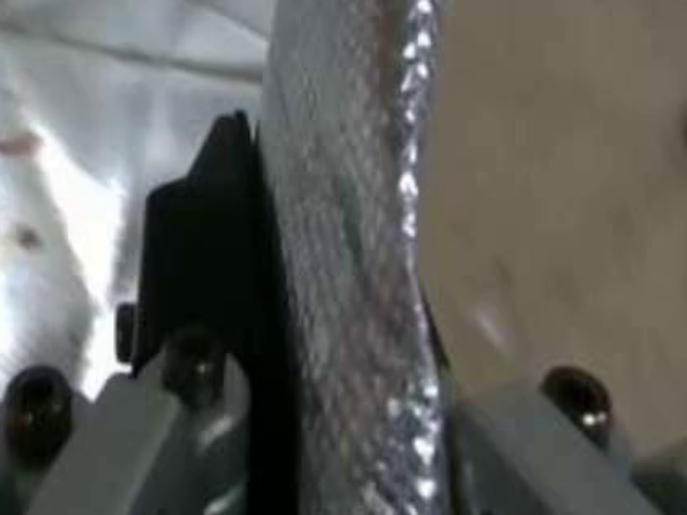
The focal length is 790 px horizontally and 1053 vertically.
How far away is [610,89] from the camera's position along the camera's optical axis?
1.492 ft

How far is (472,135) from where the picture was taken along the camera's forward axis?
41.8 centimetres

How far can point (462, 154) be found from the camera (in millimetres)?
412

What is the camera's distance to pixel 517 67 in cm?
43.9

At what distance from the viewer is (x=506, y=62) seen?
1.436 ft

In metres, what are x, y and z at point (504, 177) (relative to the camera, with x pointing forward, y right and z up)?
(0.417, 0.078, 0.031)

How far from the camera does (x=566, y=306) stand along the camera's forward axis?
408mm

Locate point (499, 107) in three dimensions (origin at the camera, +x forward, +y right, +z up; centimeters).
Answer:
(42.8, 7.8, 5.9)

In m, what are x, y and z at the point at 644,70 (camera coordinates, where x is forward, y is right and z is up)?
(0.465, 0.161, 0.078)

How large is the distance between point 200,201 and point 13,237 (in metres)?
0.24

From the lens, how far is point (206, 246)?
0.364ft

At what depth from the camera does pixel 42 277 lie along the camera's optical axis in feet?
1.07

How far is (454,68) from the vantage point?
0.43m

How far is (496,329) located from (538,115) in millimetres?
96
